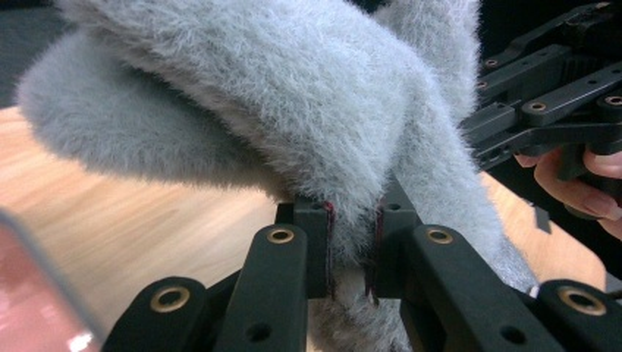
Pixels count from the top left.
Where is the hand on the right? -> It is next to a black mechanical gripper, holding it.
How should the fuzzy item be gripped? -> Gently but firmly, by a fold
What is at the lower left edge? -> A pinkish, shiny object with a grey rim
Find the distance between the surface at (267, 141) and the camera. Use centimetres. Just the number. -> 8.3
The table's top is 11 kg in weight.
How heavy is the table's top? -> 11 kg
